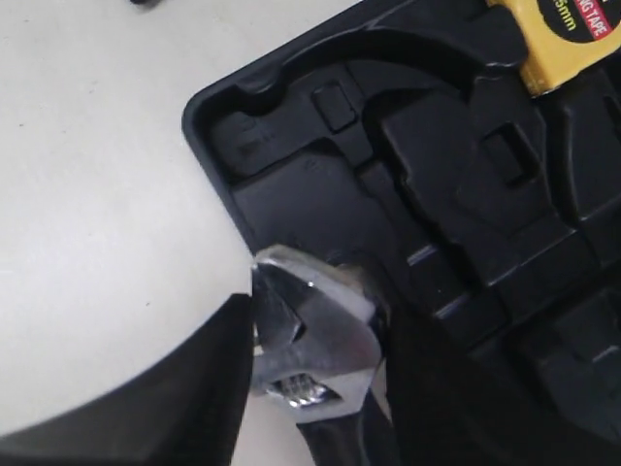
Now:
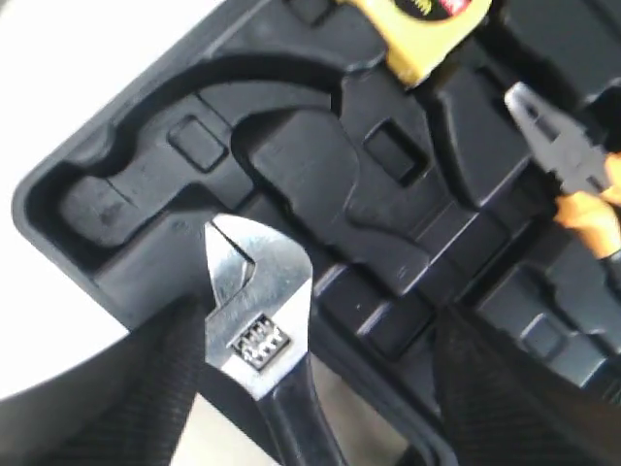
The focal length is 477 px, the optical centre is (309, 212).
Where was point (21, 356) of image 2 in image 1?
[143, 249]
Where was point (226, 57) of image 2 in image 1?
[384, 31]
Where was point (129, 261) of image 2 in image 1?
[262, 185]
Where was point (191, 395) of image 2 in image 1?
on the gripper
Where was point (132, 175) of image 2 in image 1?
[274, 120]
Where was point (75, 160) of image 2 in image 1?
[243, 87]
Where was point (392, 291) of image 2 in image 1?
[480, 280]
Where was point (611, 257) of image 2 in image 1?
out of view
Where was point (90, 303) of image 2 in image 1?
[210, 219]
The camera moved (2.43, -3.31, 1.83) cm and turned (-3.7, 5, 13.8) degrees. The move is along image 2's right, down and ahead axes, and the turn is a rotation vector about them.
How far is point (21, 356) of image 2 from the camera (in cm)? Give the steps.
Same point in image 1: (143, 249)
Lens distortion: small
Without the rotation = (143, 249) rotated by (3.7, -5, -13.8) degrees = (107, 264)
Shift in y = 264 - 356 = -92 px
Pixels from centre = 264 - 212 = 52 px
Depth = (focal length × move down - pixels from centre × move ahead) / shift = (477 × (-3.31) - 52 × 1.83) / (-92) = (-1578.87 - 95.16) / (-92) = -1674.03 / (-92) = 18.2 cm
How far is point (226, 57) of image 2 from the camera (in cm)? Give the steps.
Same point in image 1: (384, 31)
Lens distortion: small
Without the rotation = (384, 31) rotated by (3.7, -5, -13.8) degrees = (294, -12)
Shift in y = -12 - 57 = -69 px
Pixels from centre = -12 - 212 = -224 px
Depth = (focal length × move down - pixels from centre × move ahead) / shift = (477 × (-3.31) - (-224) × 1.83) / (-69) = (-1578.87 - (-409.92)) / (-69) = -1168.95 / (-69) = 16.9 cm
